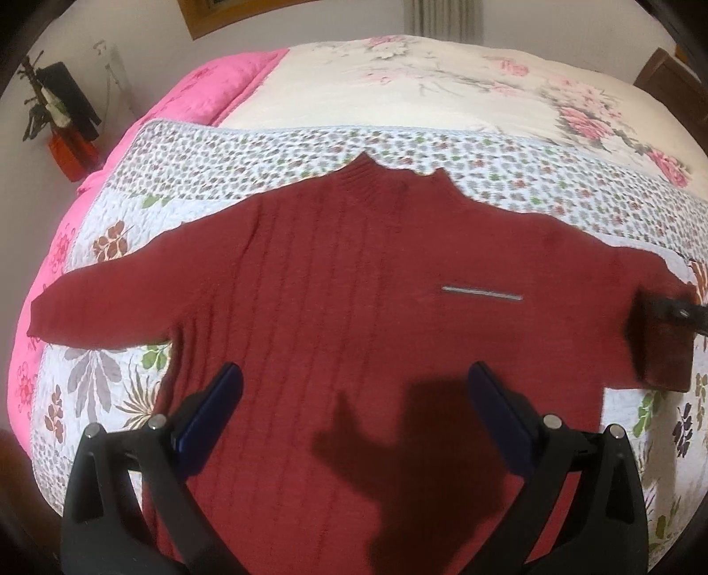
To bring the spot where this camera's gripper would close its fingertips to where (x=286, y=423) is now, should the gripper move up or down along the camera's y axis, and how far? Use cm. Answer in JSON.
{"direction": "down", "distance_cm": 8.1}

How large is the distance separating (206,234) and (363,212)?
7.81 inches

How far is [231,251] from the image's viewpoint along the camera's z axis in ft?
0.94

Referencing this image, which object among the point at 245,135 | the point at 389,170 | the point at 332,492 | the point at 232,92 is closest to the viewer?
the point at 332,492

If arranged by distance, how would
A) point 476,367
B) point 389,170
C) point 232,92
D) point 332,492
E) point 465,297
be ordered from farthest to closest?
point 232,92, point 389,170, point 465,297, point 332,492, point 476,367

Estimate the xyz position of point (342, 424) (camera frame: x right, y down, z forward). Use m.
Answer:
(-0.012, 0.112, 0.213)

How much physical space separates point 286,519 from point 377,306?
224mm

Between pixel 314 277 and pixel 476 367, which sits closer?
pixel 476 367

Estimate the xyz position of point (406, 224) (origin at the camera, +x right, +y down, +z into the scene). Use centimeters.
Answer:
(5.3, -7.3, 28.2)

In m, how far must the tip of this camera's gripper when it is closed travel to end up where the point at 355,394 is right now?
0.10

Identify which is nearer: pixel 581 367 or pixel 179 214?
pixel 581 367

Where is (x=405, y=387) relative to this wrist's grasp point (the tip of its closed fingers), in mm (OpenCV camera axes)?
(42, 46, 89)

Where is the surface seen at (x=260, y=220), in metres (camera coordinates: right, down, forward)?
(-0.112, -0.085, 0.296)

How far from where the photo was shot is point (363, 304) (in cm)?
25.3

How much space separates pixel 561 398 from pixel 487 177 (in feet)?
0.89

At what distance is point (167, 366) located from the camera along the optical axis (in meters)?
0.25

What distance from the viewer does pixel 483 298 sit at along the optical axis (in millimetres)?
241

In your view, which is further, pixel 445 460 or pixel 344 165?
pixel 344 165

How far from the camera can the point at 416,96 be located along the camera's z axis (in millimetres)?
393

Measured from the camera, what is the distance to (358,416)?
0.21m

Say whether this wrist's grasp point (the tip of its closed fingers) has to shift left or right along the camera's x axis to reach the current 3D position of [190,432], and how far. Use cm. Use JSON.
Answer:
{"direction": "left", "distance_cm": 5.2}

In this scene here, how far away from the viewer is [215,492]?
18.8 centimetres

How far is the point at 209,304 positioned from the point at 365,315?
17.0cm

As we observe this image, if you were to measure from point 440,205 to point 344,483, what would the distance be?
298 mm

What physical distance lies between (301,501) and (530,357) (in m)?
0.25

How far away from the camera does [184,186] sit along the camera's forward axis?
1.160 ft

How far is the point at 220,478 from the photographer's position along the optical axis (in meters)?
0.20
